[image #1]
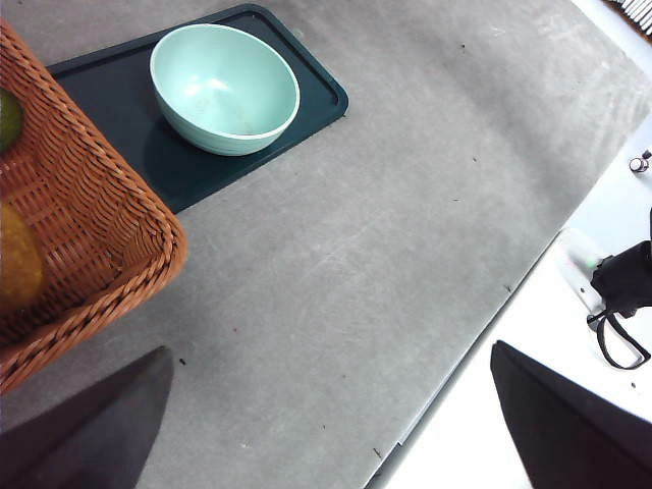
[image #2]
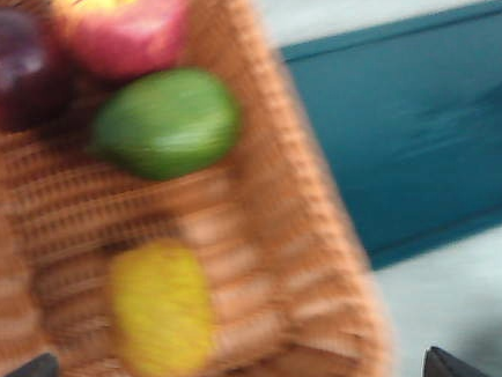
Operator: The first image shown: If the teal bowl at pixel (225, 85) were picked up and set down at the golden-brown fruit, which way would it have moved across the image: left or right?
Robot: left
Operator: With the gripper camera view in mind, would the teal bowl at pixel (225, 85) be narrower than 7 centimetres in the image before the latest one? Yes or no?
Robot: no
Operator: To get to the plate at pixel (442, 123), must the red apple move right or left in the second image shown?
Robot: right
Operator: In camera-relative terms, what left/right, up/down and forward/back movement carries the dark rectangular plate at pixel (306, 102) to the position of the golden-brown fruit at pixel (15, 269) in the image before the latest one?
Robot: left by 15.6 centimetres, down by 16.3 centimetres and back by 21.4 centimetres
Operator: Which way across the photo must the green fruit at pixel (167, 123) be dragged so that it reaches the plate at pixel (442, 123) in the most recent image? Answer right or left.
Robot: right
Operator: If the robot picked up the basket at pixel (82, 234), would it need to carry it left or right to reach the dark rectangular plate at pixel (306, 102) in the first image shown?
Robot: right
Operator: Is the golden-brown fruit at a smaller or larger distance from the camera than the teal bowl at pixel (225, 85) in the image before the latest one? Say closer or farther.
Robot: closer
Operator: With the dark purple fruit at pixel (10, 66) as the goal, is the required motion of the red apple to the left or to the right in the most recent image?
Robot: left
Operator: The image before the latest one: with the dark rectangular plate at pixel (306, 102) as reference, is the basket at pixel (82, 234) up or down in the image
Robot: down
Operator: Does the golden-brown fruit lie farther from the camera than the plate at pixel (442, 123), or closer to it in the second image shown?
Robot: closer
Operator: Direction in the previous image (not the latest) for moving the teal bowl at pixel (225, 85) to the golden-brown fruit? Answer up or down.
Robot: down
